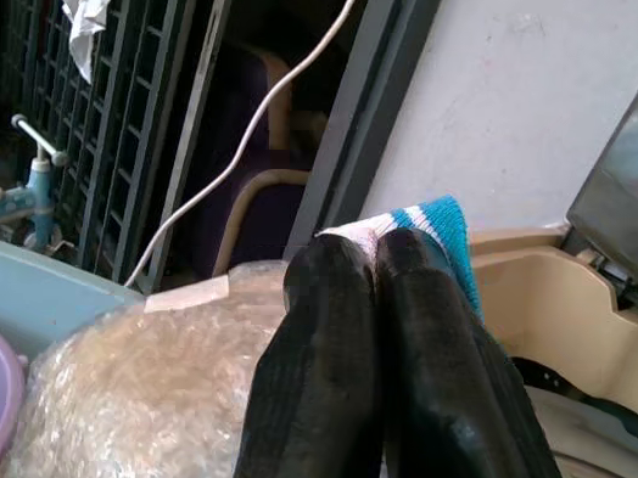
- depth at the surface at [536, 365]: 41.4 cm.
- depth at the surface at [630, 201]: 36.8 cm.
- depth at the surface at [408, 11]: 70.3 cm.
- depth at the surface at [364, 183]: 79.5 cm.
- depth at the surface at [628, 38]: 53.3 cm.
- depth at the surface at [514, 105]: 63.6 cm.
